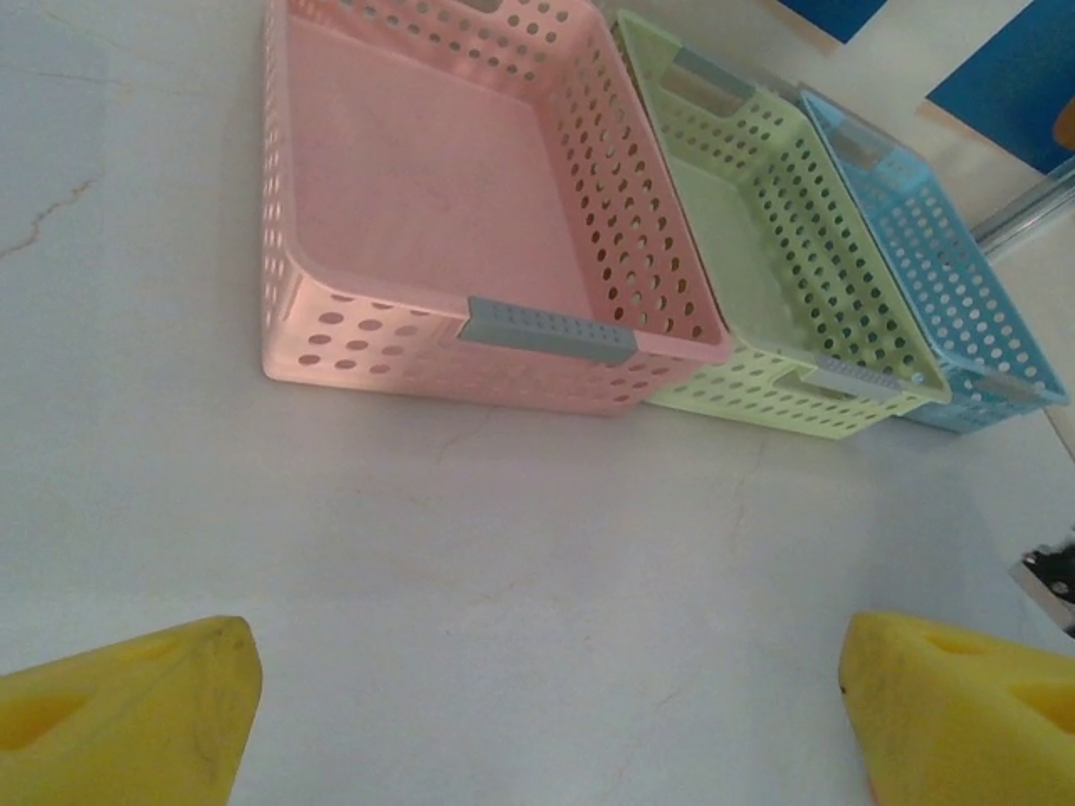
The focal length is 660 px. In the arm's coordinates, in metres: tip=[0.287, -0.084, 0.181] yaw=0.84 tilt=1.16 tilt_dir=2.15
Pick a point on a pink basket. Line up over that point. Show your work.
Pink basket: pixel (479, 239)
Spot straight below the gripper: (283, 783)
Offset right in the picture ≈ 0.047 m
Offset up in the picture ≈ 0.279 m
Picture right, in the arm's axes = (cos(yaw), sin(yaw)) = (cos(0.84), sin(0.84)) = (0.667, 0.745)
Picture up, in the arm's axes = (-sin(yaw), cos(yaw)) = (-0.745, 0.667)
Move = offset right * picture right + offset up * picture up = 0.047 * (0.667, 0.745) + 0.279 * (-0.745, 0.667) = (-0.177, 0.221) m
Goal = tip + move = (0.287, -0.084) + (-0.177, 0.221) = (0.110, 0.137) m
Distance to move = sqrt((-0.177)^2 + 0.221^2) = 0.283 m
Lined up before the move (within 0.02 m)? 0.283 >= 0.02, so no
